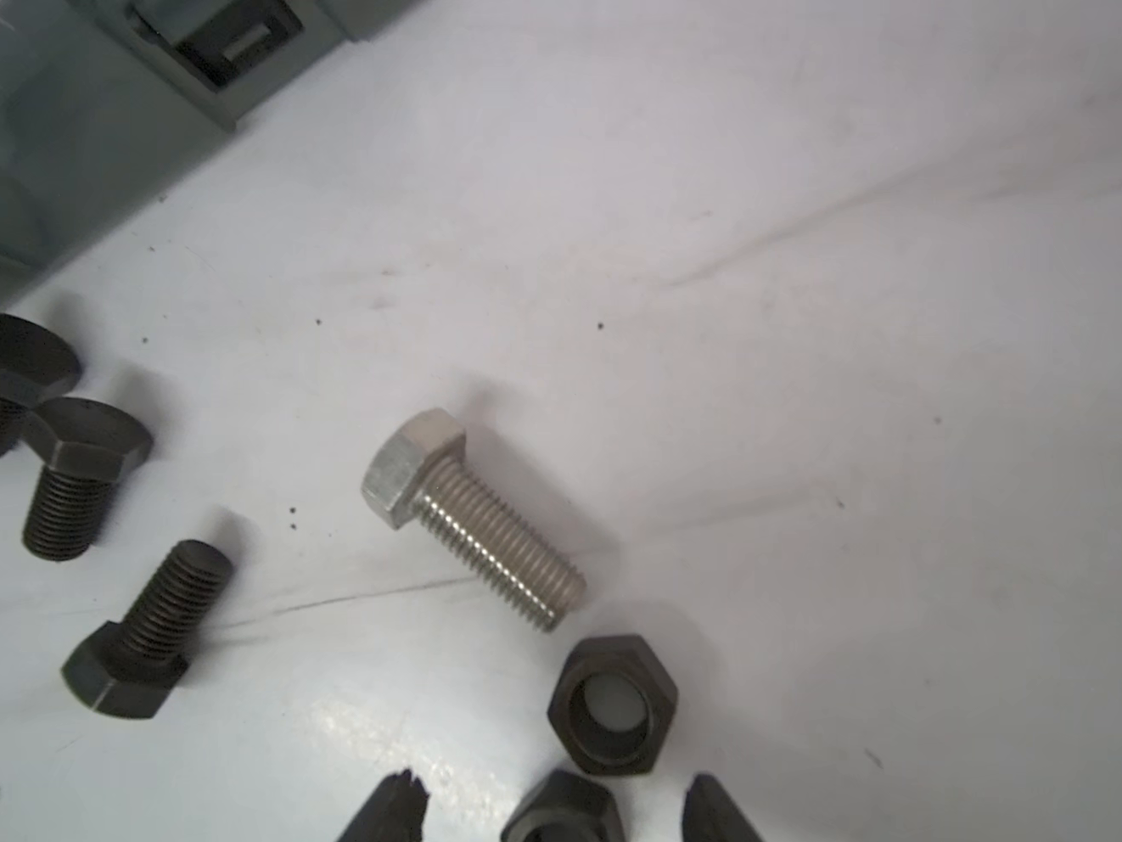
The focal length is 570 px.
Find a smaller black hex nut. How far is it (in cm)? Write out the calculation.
Pixel: (606, 751)
Edges: (558, 682), (670, 726)
Apparent size = √((670 − 558)² + (726 − 682)²) = 120 px
True size ≈ 2.3 cm
Distance = focal length × true size ÷ apparent size = 570 × 2.3 ÷ 120 = 10.9 cm
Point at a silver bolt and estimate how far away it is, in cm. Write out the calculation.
Pixel: (420, 482)
Edges: (388, 439), (564, 615)
Apparent size = √((564 − 388)² + (615 − 439)²) = 249 px
True size ≈ 4.9 cm
Distance = focal length × true size ÷ apparent size = 570 × 4.9 ÷ 249 = 11.2 cm
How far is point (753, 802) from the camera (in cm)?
11.8
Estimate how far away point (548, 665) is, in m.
0.130
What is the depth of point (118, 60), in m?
0.125
